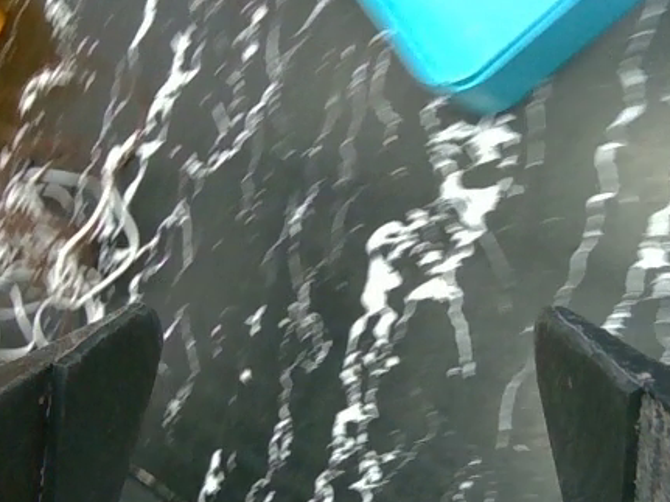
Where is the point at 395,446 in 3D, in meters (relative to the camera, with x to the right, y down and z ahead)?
(0.033, 0.105, 0.361)

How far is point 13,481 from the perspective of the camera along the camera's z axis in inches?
3.61

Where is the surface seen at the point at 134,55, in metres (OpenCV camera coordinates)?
(-0.135, -0.133, 0.463)

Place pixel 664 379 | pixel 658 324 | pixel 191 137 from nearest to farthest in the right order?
pixel 664 379 < pixel 658 324 < pixel 191 137

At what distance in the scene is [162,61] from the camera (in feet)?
1.476

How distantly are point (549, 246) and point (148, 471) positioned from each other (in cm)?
29.7

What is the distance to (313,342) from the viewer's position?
38.8 centimetres

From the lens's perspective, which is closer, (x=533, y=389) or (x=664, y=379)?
(x=664, y=379)

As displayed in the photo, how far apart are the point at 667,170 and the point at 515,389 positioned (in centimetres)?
12.7

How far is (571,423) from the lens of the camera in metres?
0.120

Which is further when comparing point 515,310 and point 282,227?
point 282,227

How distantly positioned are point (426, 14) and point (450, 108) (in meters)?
0.052

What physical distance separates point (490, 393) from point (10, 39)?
44.7 centimetres

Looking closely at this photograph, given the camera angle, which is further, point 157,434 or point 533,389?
point 157,434

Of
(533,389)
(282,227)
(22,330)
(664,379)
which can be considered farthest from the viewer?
(22,330)

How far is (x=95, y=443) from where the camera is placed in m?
0.118

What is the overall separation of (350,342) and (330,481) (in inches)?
3.11

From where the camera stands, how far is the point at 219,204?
42.4 cm

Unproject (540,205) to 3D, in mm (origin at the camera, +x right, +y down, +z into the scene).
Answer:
(101, -22, 325)

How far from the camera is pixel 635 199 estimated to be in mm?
303

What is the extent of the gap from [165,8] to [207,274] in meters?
0.179

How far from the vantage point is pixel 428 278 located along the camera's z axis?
353 millimetres

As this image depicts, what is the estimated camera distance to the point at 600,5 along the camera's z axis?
28.7cm
